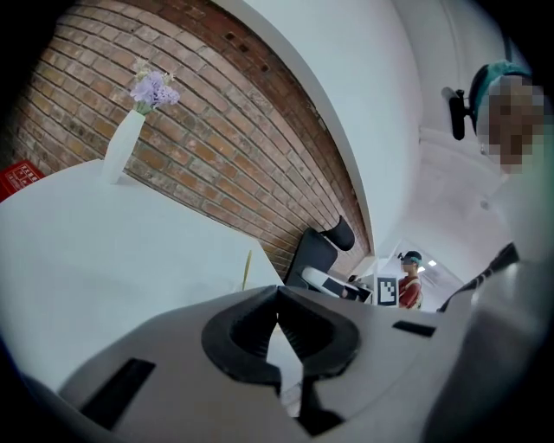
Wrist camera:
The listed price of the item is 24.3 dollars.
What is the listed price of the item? The listed price of the item is 24.3 dollars.
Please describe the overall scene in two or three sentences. The scene is an indoor space viewed through a fisheye lens, with a brick wall curving behind a white table. A white vase with purple flowers stands on the table, and a dark gripper occupies the lower centre of the view. People are visible on the right side, beneath a white ceiling.
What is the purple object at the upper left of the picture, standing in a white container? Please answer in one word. Flowers
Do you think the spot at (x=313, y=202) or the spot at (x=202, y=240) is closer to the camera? spot at (x=202, y=240)
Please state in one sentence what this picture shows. The picture shows a wide-angle view past a dark gripper toward a white table holding a vase of purple flowers, with a brick wall behind it.
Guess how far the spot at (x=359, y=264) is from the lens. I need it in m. 2.447
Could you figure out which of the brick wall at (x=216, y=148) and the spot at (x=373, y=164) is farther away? spot at (x=373, y=164)
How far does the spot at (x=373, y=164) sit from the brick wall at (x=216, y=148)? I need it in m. 0.920
